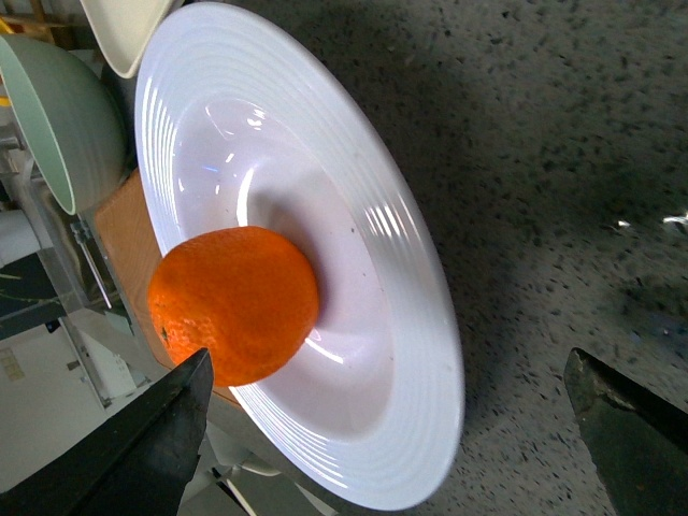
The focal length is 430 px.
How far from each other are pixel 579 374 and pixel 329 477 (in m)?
0.15

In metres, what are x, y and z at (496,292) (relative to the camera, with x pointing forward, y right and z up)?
(0.136, 0.048, -0.009)

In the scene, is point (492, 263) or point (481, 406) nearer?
point (492, 263)

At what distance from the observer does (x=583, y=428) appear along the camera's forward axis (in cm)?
9.6

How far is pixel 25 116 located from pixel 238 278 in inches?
12.77

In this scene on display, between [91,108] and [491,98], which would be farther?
[91,108]

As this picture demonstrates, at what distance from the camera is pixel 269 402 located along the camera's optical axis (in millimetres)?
236

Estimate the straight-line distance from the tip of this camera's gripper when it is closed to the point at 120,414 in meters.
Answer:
0.05

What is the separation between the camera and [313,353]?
8.77 inches

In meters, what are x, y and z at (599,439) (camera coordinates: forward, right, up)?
(0.088, 0.053, -0.037)

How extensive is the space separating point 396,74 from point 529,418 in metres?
0.12

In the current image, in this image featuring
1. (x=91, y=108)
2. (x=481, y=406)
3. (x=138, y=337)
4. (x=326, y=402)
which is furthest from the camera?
(x=138, y=337)

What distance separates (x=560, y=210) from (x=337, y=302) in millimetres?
104

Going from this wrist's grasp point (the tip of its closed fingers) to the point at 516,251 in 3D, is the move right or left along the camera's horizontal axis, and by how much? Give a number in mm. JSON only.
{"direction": "right", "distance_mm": 43}

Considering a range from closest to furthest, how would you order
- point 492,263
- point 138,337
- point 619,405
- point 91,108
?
1. point 619,405
2. point 492,263
3. point 91,108
4. point 138,337

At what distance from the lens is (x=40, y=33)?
325mm

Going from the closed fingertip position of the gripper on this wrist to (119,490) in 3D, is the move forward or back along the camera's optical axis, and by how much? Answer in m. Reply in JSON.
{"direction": "back", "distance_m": 0.031}

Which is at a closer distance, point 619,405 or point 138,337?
point 619,405

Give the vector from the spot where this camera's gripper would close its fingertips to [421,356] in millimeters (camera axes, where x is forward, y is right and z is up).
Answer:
(26, 15, -5)

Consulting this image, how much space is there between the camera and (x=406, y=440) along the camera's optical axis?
0.490 ft

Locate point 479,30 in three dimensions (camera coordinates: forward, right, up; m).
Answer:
(0.108, 0.034, 0.059)

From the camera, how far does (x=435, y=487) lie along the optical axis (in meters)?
0.14

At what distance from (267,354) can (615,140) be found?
142 mm

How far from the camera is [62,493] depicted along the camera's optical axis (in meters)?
0.06

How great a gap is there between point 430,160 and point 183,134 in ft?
0.39

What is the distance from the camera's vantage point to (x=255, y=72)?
0.13 m

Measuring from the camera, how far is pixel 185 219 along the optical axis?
234 millimetres
